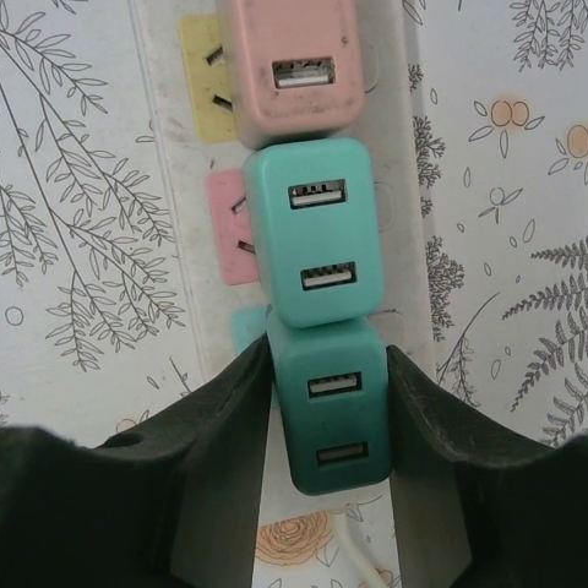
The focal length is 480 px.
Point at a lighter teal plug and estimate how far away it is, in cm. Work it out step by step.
Location: (310, 233)
Edges: (303, 143), (328, 321)
Span in pixels = √((328 - 303)² + (321 - 143)²) = 180 px
Real span ≈ 4.0 cm
Depth = focal length · real span / span in pixels = 480 · 4.0 / 180 = 10.7 cm
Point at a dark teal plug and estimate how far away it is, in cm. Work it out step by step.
Location: (332, 417)
Edges: (324, 327), (348, 488)
Span in pixels = √((348 - 324)² + (488 - 327)²) = 163 px
Real span ≈ 4.1 cm
Depth = focal length · real span / span in pixels = 480 · 4.1 / 163 = 12.1 cm
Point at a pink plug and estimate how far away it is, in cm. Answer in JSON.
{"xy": [293, 67], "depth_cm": 10.2}
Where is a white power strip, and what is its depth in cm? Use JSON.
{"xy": [177, 208], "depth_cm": 14.0}
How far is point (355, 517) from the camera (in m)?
0.207
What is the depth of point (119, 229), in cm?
16.5
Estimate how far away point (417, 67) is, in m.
0.176
